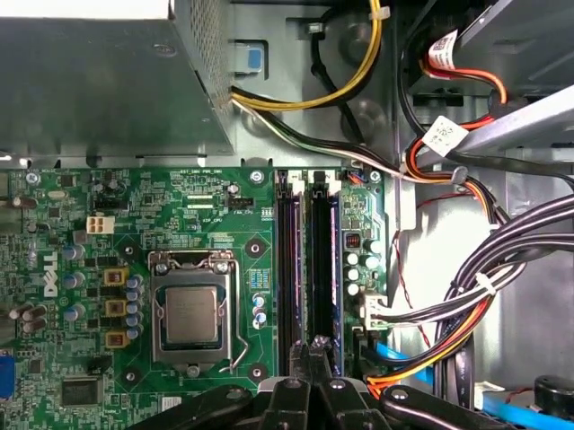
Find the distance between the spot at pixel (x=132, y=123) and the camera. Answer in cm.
Approximately 15.3 cm.
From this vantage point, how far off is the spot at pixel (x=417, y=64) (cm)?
Approximately 19.6 cm.
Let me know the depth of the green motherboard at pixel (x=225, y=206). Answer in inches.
Approximately 8.5 in.
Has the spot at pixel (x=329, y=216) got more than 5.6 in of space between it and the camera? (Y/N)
Y.
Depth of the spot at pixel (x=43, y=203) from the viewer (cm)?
Approximately 21.0 cm.
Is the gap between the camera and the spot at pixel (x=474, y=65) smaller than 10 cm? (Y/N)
N.
